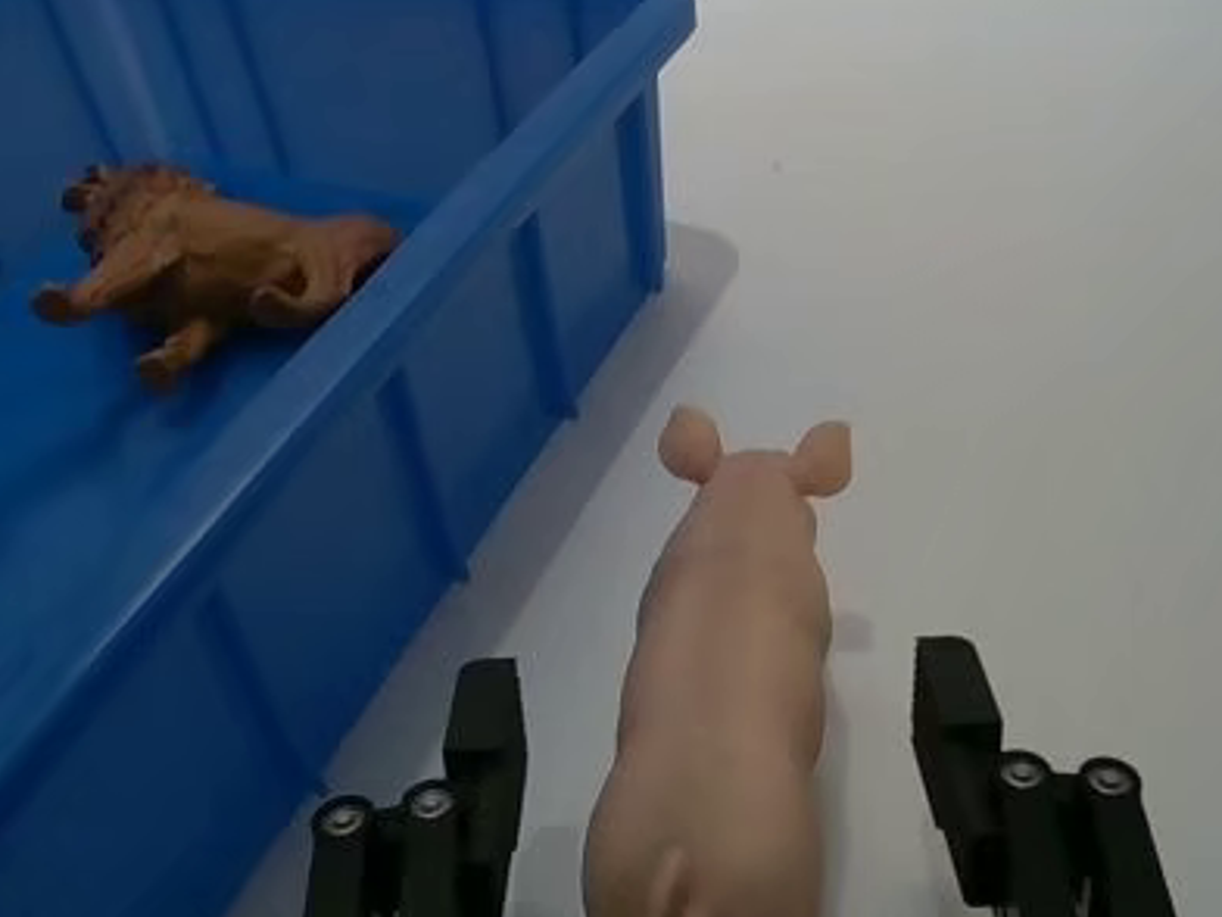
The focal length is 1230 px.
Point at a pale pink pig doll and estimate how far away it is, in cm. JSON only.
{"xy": [721, 678], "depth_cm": 15.8}
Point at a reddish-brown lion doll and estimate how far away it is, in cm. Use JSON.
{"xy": [207, 244], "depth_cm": 27.4}
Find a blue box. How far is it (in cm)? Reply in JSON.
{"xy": [612, 1], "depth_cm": 26.8}
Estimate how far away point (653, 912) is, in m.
0.140
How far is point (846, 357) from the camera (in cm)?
28.4
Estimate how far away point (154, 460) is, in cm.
26.3
